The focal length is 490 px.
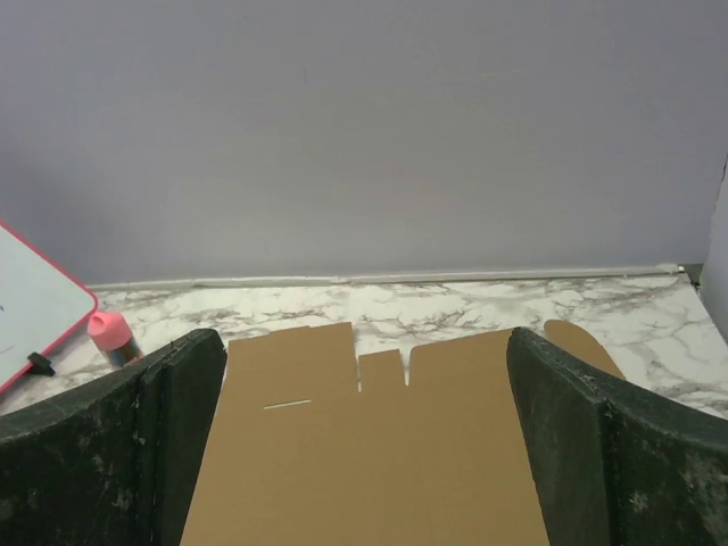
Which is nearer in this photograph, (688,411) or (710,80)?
(688,411)

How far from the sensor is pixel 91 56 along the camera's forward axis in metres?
0.71

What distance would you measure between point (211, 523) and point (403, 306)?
0.38 meters

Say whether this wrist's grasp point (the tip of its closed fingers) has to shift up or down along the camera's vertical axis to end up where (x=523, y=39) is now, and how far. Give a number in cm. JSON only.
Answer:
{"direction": "up", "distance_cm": 30.3}

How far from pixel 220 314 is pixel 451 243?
0.39 meters

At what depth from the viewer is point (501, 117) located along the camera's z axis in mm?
649

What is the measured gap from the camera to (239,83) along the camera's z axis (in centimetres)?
69.1

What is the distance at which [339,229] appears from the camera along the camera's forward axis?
2.625 ft

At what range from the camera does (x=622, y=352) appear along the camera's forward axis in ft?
1.92

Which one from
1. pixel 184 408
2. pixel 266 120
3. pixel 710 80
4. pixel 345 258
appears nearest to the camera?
pixel 184 408

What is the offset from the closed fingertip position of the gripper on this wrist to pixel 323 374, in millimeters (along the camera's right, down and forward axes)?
(-52, 112, 493)

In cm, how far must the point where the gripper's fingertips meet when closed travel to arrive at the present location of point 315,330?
58.4

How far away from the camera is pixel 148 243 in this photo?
2.939 ft

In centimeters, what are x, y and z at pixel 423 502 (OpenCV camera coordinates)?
(5.8, 22.1, 47.1)

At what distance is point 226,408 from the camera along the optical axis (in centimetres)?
62.2

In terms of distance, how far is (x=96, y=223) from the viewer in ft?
2.92

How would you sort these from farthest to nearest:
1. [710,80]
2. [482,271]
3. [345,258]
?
[345,258] > [482,271] > [710,80]

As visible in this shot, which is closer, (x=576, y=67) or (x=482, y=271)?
(x=576, y=67)

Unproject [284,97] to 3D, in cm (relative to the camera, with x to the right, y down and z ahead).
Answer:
(-10.9, -24.4, 68.9)

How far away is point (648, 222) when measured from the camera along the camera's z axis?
692 mm

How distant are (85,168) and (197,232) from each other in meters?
0.20

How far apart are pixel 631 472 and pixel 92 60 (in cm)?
83.8

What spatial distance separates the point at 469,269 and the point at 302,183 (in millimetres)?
297

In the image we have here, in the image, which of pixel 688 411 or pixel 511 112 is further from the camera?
pixel 511 112

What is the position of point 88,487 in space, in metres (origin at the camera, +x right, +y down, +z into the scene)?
(-0.046, 0.036, 0.083)

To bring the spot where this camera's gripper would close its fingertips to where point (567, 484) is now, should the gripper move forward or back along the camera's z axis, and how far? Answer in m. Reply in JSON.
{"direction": "back", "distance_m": 0.050}

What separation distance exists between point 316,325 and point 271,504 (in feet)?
0.93
